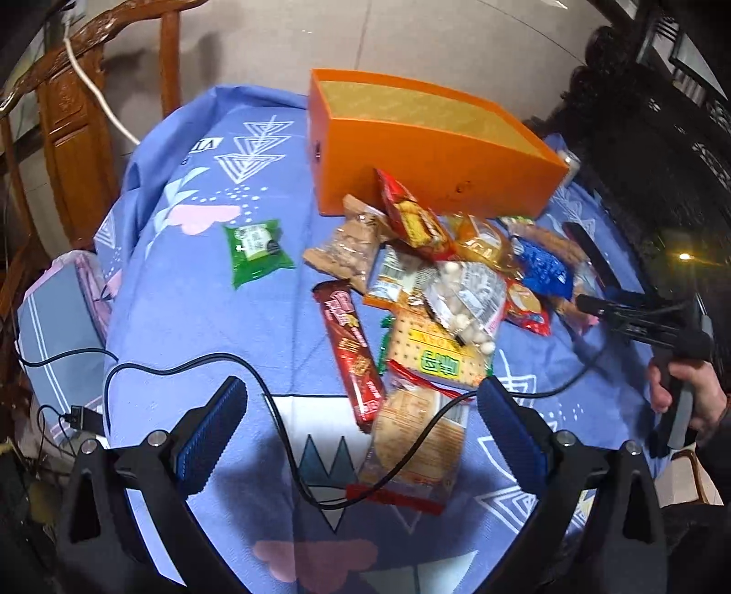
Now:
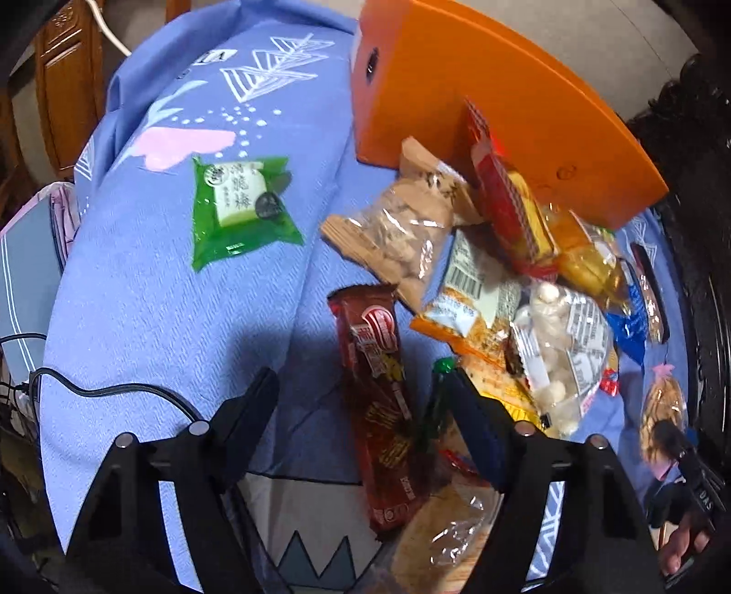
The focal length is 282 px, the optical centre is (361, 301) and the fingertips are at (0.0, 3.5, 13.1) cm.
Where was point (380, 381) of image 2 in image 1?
[345, 327]
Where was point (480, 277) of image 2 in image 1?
[402, 268]
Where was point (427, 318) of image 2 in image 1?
[370, 295]
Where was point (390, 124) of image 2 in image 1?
[335, 189]
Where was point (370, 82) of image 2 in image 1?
[319, 163]
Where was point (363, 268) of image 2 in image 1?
[330, 275]
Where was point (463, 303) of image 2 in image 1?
[390, 283]
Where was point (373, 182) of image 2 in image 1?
[331, 225]
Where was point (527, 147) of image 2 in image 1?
[429, 180]
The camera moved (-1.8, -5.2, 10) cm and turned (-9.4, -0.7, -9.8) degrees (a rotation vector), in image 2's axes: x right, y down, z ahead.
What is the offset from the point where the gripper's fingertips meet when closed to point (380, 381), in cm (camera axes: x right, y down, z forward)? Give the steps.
Same point in image 1: (345, 327)
Lens distortion: small
With the camera's turn undone = (345, 327) rotated by (9.4, 0.7, 9.8) degrees = (348, 278)
Parallax in y = 278 − 381 = -103 px
Pixels from centre = 278 − 301 = -23 px
Depth = (focal length × move down − pixels from centre × move ahead) / parallax = (282 × (-5.2) − (-23) × 10) / (-103) = (-1466.4 − (-230)) / (-103) = -1236.4 / (-103) = 12.0 cm
Right of the camera = (x − centre x) × depth / focal length = (380 − 361) × 12.0 / 282 = 0.8 cm
Down from the camera = (y − centre y) × depth / focal length = (381 − 301) × 12.0 / 282 = 3.4 cm
Offset = (right, down, depth) − fingertips = (0.8, 3.4, 12.0) − (0.0, 3.5, 13.1) = (0.8, -0.1, -1.1) cm
Would closing now pinch that exact spot? yes
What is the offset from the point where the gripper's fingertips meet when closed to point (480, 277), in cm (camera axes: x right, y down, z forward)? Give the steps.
Same point in image 1: (402, 268)
Lens distortion: too large to triangulate
Depth ≈ 15.1 cm
Right of the camera ≈ 6.8 cm
Down from the camera ≈ -1.4 cm
Offset = (right, down, depth) − fingertips = (6.8, -1.4, 15.1) − (0.0, 3.5, 13.1) = (6.8, -4.9, 2.0) cm
Would closing now pinch that exact spot? no
